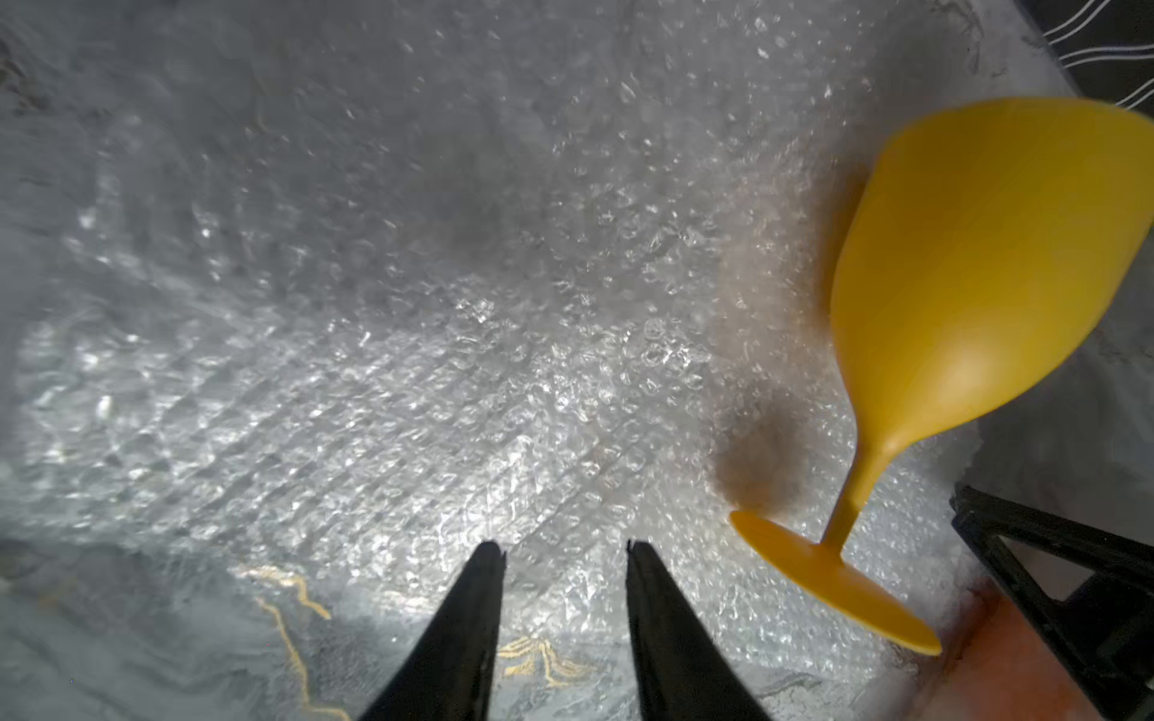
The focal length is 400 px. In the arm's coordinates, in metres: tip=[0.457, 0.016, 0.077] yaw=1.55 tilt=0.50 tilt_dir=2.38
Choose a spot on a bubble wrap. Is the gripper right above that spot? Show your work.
Bubble wrap: pixel (418, 261)
Going straight down, the gripper lands at: (513, 468)
Offset right in the image ≈ -0.031 m
Offset up in the image ≈ 0.072 m
Image right, in the arm's axes = (cos(yaw), sin(yaw)) = (cos(1.55), sin(1.55)) = (0.021, 1.000)
Image up, in the arm's axes = (-sin(yaw), cos(yaw)) = (-1.000, 0.021)
Move = offset right × image right + offset up × image up = -0.031 × (0.021, 1.000) + 0.072 × (-1.000, 0.021) = (-0.073, -0.029) m
New position = tip + move = (0.457, 0.016) + (-0.073, -0.029) = (0.384, -0.013) m
Length of the move = √((-0.073)² + (-0.029)²) = 0.079 m
Lined up (within 0.02 m)? 0.079 ≥ 0.02, so no
